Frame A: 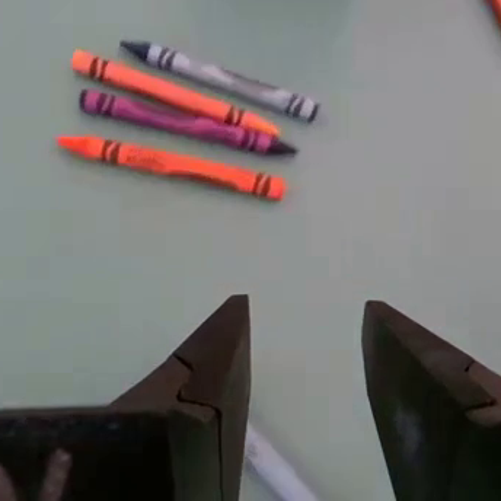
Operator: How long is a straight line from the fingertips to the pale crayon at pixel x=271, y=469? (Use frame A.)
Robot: 6.5 cm.
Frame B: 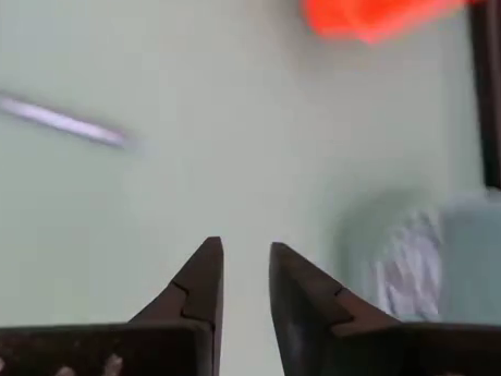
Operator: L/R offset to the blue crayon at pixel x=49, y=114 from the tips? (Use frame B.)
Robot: Left: 10.4 cm.
